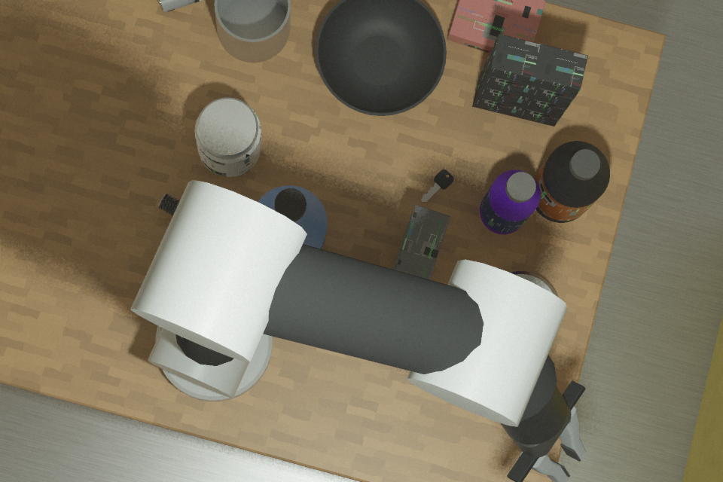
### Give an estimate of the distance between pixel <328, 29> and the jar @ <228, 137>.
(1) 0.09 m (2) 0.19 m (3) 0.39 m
2

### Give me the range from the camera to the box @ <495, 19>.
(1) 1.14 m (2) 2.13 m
2

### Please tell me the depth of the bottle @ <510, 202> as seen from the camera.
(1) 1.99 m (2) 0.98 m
1

